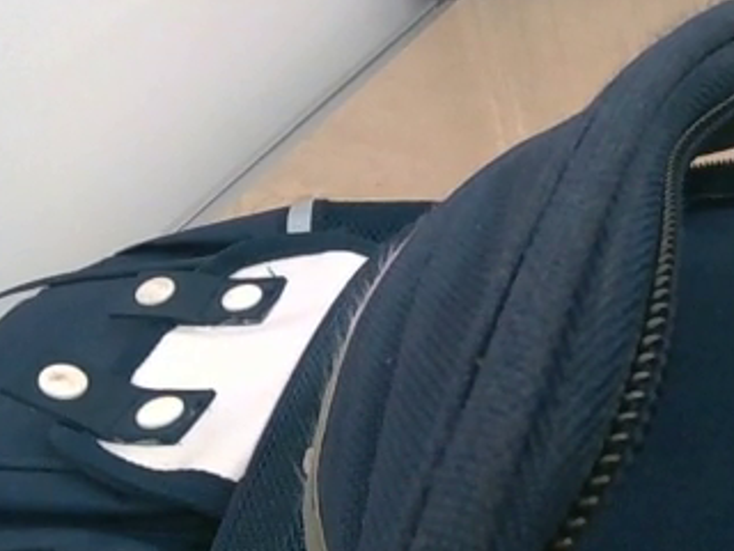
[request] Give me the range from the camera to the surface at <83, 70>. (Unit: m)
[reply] Approx. 0.549 m.
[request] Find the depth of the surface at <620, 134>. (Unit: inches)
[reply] Approx. 2.9 in.
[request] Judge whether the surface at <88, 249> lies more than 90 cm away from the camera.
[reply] No.
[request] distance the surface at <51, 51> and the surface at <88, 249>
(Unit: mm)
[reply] Approx. 123 mm.
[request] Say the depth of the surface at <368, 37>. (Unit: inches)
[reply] Approx. 30.1 in.
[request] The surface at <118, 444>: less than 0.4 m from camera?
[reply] Yes.
